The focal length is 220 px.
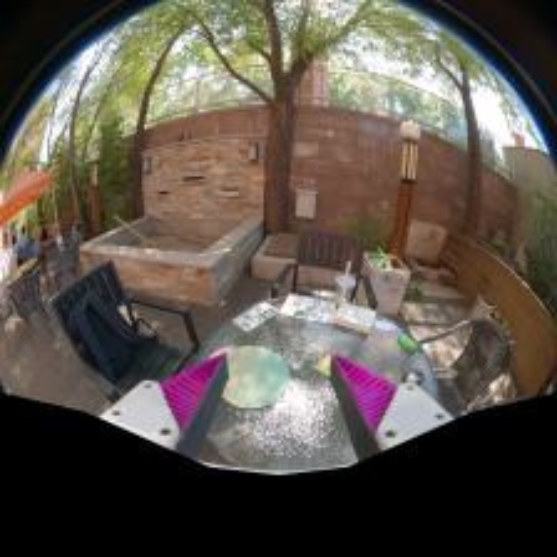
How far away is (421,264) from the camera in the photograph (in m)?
3.203

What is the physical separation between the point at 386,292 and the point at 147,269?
244.9 centimetres

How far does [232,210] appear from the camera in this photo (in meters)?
3.475

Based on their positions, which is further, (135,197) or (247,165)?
(135,197)

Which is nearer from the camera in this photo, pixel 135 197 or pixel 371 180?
pixel 371 180

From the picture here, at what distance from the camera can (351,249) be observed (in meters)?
1.448

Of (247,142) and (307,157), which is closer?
(247,142)

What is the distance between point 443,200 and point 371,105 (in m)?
2.071

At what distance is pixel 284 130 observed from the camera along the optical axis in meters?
2.629

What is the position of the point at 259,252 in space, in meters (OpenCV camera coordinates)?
(-0.237, -0.319, 2.717)

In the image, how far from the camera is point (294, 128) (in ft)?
9.484

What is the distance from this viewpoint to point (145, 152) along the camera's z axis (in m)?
3.124

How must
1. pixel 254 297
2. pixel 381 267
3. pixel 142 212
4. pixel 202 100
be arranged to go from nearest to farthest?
pixel 381 267, pixel 254 297, pixel 202 100, pixel 142 212

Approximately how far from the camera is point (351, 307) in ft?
2.787

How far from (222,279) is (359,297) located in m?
1.446

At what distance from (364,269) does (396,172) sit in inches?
83.71

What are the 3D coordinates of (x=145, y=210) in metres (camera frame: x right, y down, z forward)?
(-2.733, -1.387, 3.695)

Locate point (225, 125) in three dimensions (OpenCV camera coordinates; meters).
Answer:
(-0.916, -2.595, 2.954)

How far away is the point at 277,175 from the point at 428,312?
109.97 inches

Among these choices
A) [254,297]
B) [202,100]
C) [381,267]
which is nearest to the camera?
[381,267]

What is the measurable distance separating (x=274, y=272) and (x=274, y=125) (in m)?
2.150

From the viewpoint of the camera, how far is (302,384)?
556 millimetres

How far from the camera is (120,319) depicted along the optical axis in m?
0.875
